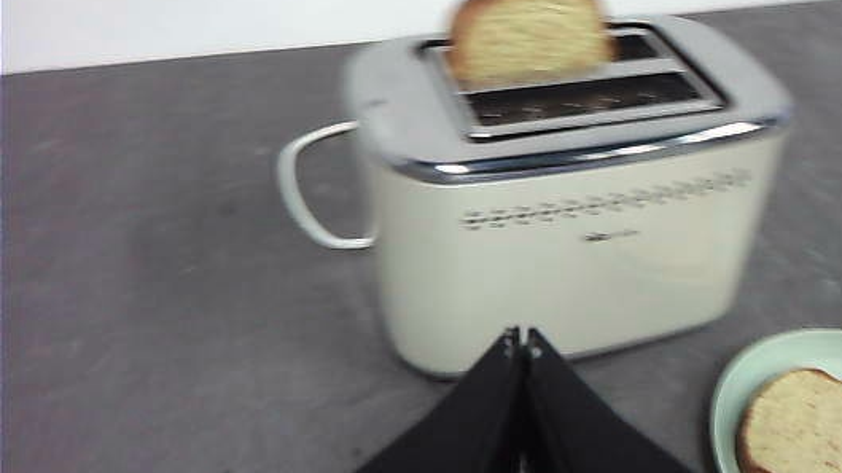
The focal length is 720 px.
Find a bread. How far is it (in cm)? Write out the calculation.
Location: (526, 29)
Edge pixels: (453, 44), (603, 14)
Span in pixels = √((603 - 453)² + (44 - 14)²) = 153 px
Actual span ≈ 9.4 cm
Distance from the camera = focal length · actual span / span in pixels = 720 · 9.4 / 153 = 44.2 cm
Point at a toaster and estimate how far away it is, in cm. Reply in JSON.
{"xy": [584, 209], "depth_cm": 39.1}
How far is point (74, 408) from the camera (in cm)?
45.3
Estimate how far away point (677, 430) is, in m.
0.462
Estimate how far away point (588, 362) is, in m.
0.498
